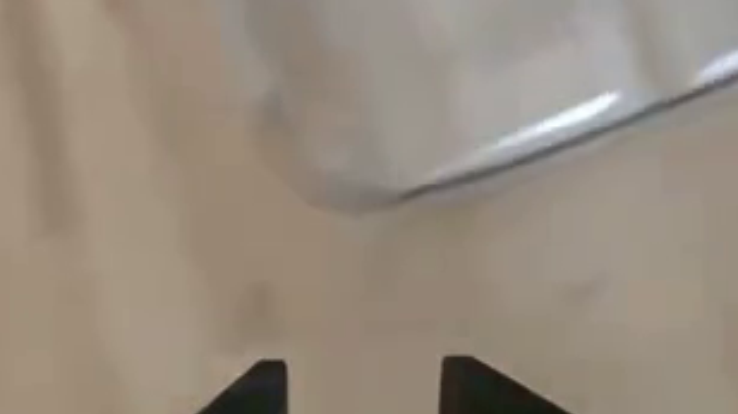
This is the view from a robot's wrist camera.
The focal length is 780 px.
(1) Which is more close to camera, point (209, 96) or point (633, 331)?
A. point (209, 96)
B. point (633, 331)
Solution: B
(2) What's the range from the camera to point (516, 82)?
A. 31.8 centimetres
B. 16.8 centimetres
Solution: A
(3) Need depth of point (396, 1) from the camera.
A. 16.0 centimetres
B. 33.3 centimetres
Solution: B
